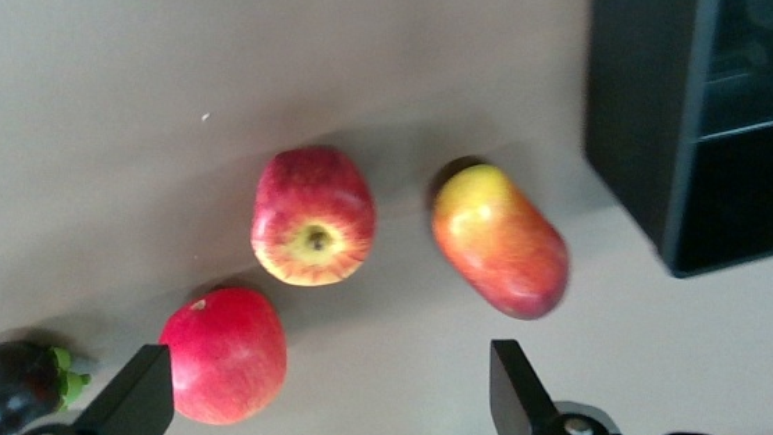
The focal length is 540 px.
Operator: Give a pixel on the round plain red fruit, and its distance along the optical axis in mm.
Robot: (224, 353), 300mm
Operator: Width across the oblong red-yellow fruit, please. Answer in mm.
Robot: 59
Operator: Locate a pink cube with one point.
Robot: No pink cube visible
